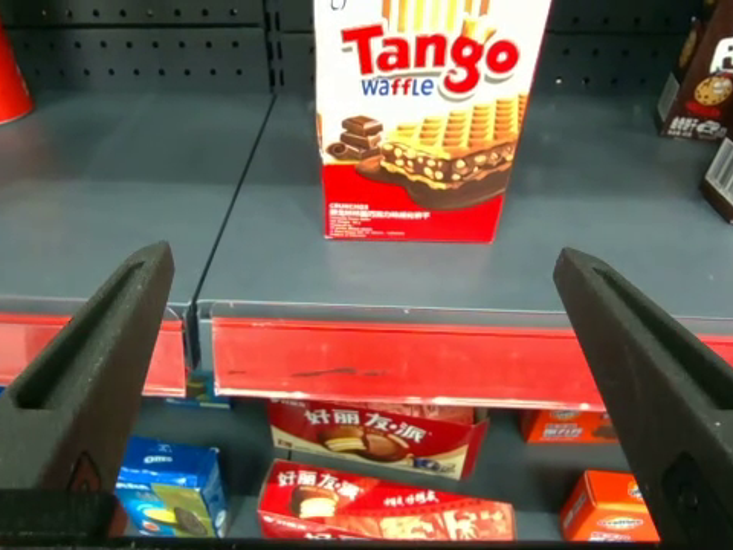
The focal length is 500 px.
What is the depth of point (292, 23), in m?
0.449
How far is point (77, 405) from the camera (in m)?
0.075
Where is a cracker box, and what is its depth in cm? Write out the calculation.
Location: (423, 60)
Opposite edges: (316, 121), (523, 121)
Size in the image = 523 − 316 = 207 px
Physical size ≈ 10.2 cm
Distance from the camera = focal length × physical size ÷ size in the image = 500 × 10.2 ÷ 207 = 24.6 cm
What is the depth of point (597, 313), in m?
0.104
